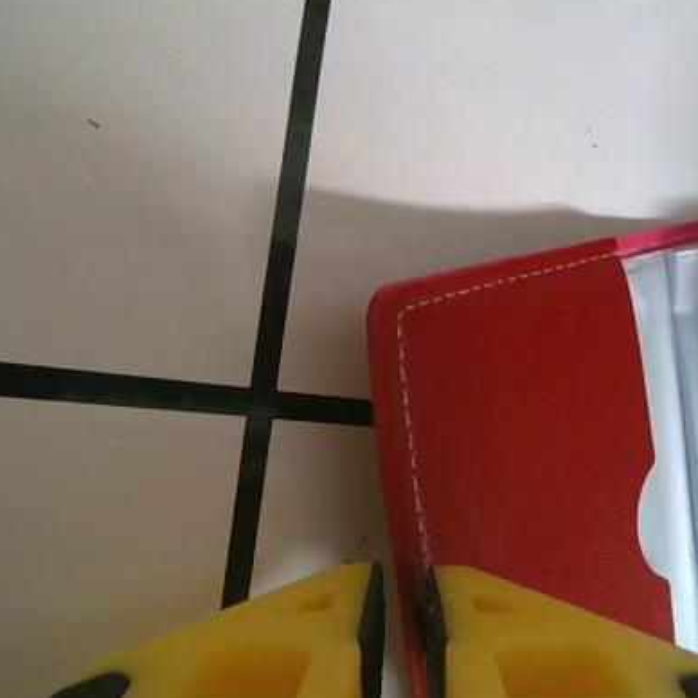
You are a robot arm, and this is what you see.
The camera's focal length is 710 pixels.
- Starting at the red pocket at (533,425) in the picture, which direction, right or left, leads horizontally to the round thumb notch at (653,524)?
A. right
B. left
- A.
- Starting your eye at the red pocket at (533,425) in the image and moving it to the round thumb notch at (653,524), does your gaze move right or left?
A. left
B. right
- B.
